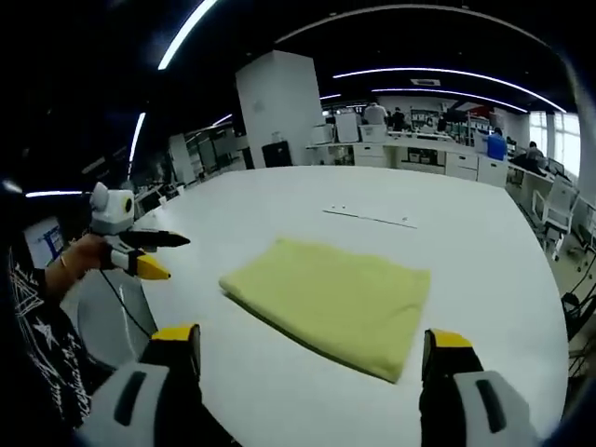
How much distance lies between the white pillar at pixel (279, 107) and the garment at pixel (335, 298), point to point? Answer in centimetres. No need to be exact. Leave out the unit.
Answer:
308
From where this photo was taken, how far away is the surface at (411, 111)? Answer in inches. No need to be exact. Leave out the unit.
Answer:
182
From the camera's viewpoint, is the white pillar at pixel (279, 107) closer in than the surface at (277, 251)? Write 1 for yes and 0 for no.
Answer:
0
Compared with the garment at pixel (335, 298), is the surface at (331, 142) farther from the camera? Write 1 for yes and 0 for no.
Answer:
1
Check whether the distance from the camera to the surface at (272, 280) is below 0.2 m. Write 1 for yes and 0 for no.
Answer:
0
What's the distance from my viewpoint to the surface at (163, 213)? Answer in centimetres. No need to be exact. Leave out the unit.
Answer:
108
